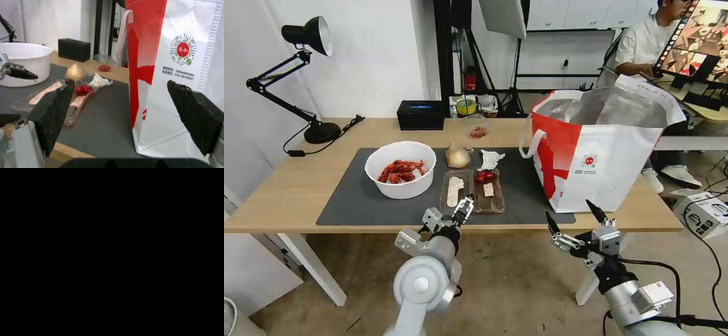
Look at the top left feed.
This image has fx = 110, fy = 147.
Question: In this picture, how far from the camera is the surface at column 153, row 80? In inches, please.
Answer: 9.5 inches

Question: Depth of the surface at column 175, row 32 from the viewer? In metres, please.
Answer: 0.220 metres

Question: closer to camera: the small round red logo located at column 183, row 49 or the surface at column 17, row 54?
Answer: the small round red logo located at column 183, row 49

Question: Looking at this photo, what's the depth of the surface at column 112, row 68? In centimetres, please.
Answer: 73.4 centimetres

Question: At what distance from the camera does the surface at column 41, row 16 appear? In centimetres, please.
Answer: 94.2 centimetres

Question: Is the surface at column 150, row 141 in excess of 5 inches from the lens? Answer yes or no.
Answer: yes

